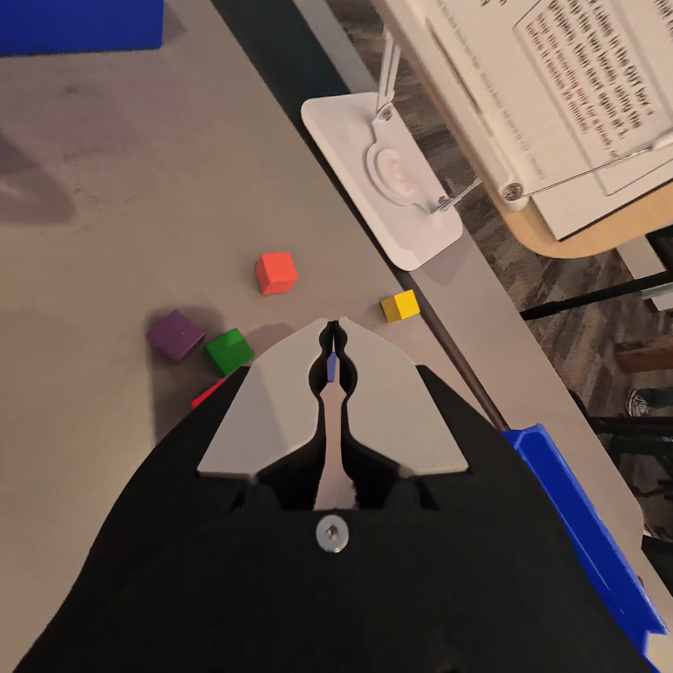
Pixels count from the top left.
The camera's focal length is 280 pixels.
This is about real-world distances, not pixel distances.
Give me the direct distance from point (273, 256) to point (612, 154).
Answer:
roughly 24.2cm
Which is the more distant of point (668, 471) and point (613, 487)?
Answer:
point (668, 471)
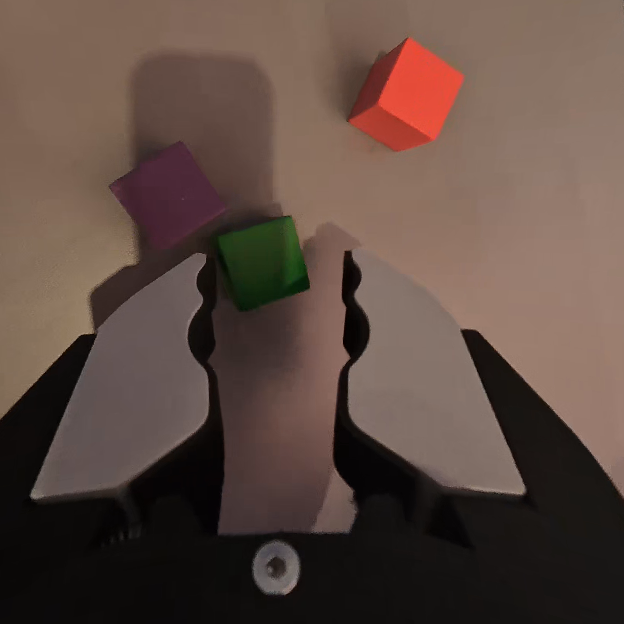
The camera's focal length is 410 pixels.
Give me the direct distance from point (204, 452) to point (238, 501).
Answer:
roughly 10.8cm
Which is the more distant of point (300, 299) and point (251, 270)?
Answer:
point (300, 299)
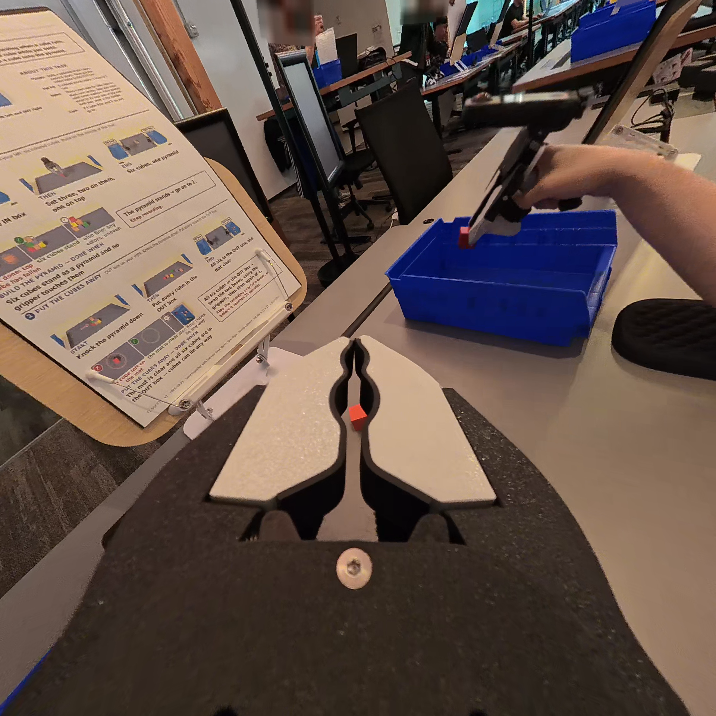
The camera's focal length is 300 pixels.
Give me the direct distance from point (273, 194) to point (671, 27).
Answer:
roughly 517.8cm
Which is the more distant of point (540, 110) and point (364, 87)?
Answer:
point (364, 87)
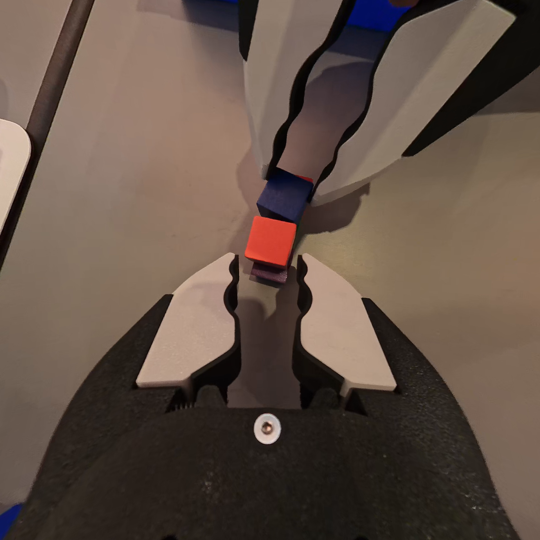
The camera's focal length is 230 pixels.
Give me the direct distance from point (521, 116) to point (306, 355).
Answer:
roughly 25.2cm
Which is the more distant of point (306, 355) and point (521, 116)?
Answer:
point (521, 116)
